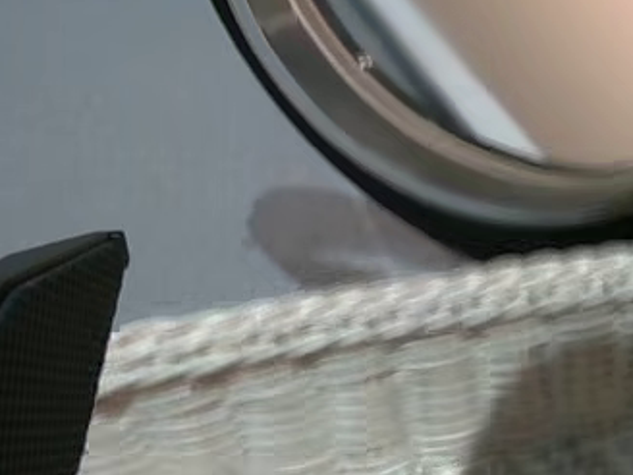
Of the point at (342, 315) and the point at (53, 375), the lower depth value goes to the point at (53, 375).
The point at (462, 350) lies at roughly 24.2 centimeters from the camera.
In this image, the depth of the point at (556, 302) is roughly 24.3 centimeters.
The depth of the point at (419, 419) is 24.8 centimeters.
